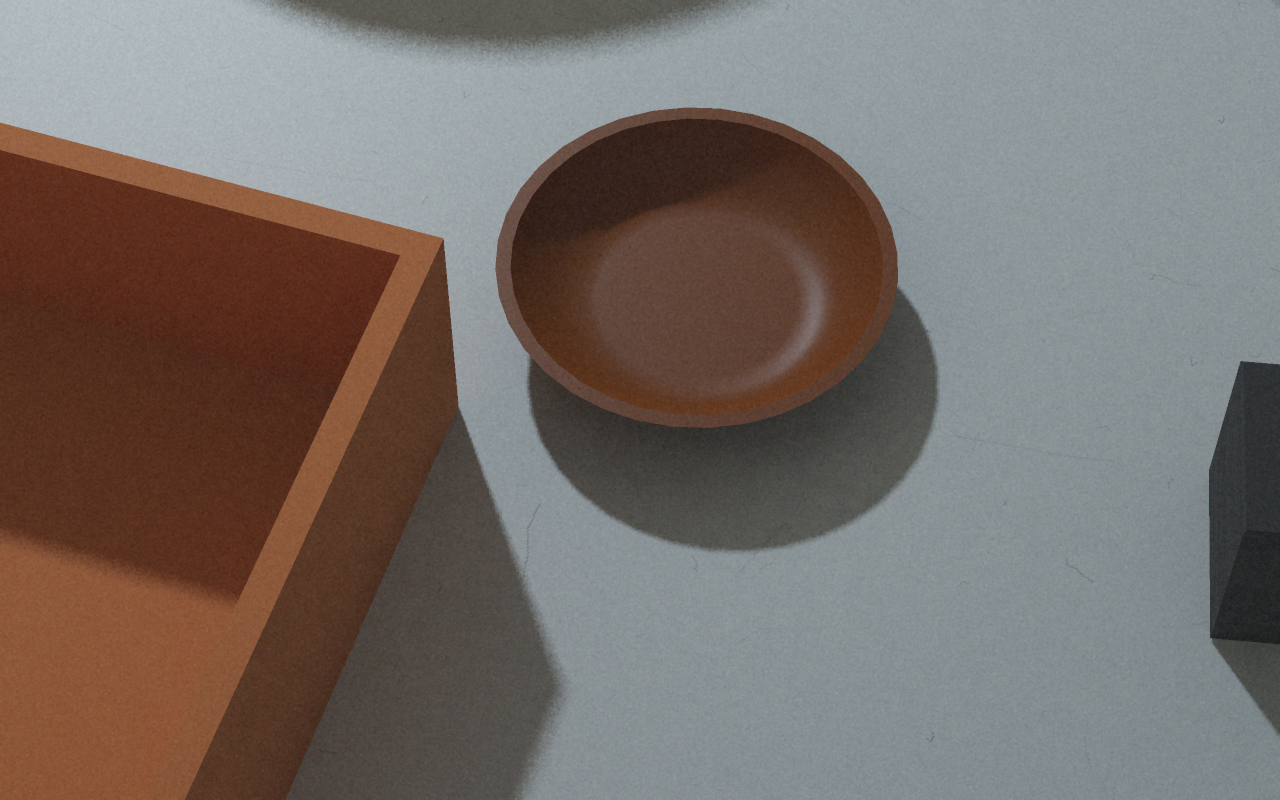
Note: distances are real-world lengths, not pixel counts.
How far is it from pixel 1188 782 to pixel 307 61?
243 mm

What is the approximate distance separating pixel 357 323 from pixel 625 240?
6.8 centimetres

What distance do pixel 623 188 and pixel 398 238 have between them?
79 millimetres

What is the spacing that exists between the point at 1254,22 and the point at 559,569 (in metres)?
0.203

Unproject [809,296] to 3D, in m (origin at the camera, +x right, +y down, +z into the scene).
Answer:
(0.034, -0.021, 0.589)

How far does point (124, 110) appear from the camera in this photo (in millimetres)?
622

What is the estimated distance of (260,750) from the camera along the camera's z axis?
0.505m

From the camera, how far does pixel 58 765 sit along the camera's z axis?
20.87 inches

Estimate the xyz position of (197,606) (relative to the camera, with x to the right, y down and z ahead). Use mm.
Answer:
(-83, 39, 549)

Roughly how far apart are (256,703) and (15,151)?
0.121m

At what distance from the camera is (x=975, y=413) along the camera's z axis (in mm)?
578

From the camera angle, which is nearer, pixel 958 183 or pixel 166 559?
pixel 166 559

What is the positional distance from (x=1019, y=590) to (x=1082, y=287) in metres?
0.074

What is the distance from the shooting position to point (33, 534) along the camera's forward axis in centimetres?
55.8

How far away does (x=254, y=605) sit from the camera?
49.0 centimetres

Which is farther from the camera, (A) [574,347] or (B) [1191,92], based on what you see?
(B) [1191,92]

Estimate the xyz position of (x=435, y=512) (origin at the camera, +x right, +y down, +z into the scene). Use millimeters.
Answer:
(-39, 22, 565)

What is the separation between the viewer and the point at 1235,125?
24.39 inches

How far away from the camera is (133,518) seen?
560mm

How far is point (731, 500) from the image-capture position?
1.857 ft
